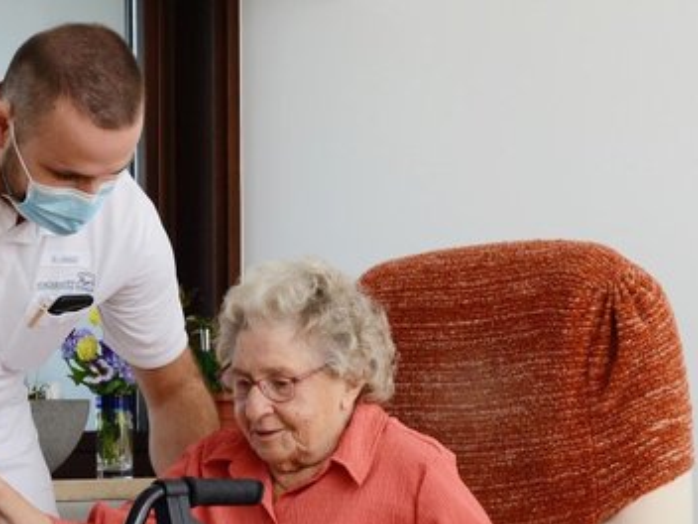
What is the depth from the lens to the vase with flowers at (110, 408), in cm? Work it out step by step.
Opposite edges: (87, 322), (132, 476)
Actual size parallel to the image plane ≈ 30.6 cm
Apparent size = √((132 - 87)² + (476 - 322)²) = 160 px
Focal length ≈ 1760 px
Distance = focal length × actual size / apparent size = 1760 × 30.6 / 160 = 336.6 cm
